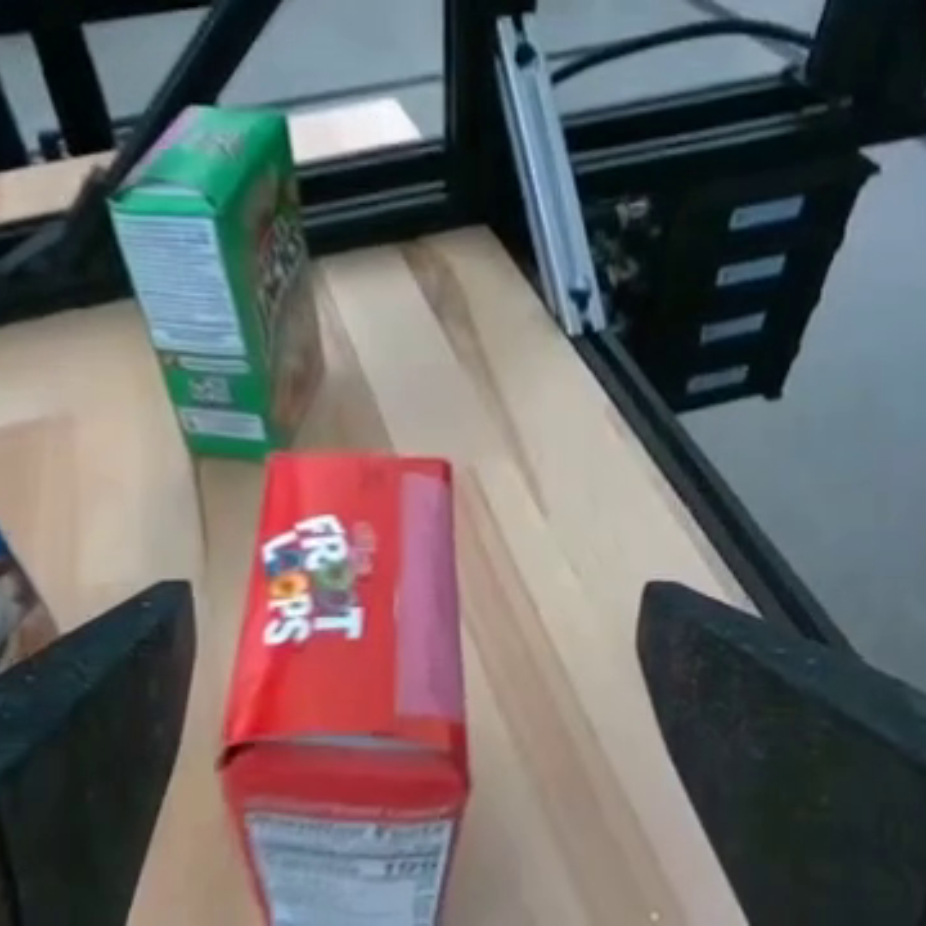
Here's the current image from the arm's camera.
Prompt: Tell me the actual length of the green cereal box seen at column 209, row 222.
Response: That's around 13.4 centimeters.

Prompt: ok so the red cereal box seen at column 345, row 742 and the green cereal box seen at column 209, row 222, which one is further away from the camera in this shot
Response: The green cereal box, I'd say.

